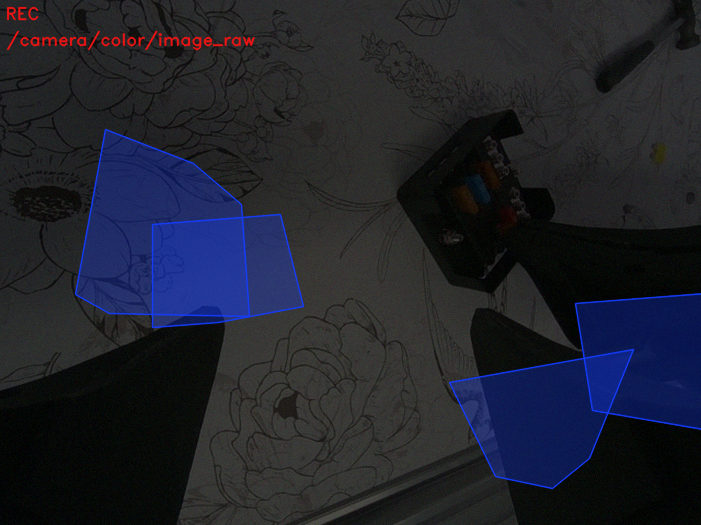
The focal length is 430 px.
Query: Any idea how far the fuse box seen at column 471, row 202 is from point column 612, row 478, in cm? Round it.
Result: 20 centimetres
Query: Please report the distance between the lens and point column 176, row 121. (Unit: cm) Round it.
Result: 20 centimetres
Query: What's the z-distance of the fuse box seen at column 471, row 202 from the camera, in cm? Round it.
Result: 26 centimetres
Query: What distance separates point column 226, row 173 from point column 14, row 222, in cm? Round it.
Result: 9 centimetres
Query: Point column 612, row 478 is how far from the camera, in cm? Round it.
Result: 7 centimetres
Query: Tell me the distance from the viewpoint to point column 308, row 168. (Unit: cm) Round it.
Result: 23 centimetres
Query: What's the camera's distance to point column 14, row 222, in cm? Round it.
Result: 17 centimetres
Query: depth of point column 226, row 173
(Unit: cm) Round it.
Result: 21 centimetres
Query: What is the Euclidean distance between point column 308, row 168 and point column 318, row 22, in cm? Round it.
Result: 8 centimetres
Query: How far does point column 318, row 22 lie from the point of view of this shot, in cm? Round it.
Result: 23 centimetres
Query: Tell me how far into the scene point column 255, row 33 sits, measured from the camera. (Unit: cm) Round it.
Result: 21 centimetres
